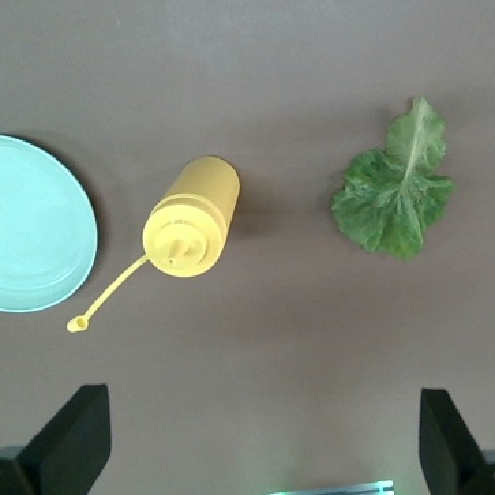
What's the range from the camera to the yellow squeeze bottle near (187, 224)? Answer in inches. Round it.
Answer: 16 inches.
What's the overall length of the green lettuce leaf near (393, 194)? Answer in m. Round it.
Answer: 0.16 meters.
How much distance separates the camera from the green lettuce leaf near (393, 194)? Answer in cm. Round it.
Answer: 55 centimeters.
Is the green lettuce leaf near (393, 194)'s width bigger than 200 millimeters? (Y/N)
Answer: N.
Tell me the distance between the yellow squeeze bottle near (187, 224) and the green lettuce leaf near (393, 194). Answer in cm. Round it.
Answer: 24 centimeters.
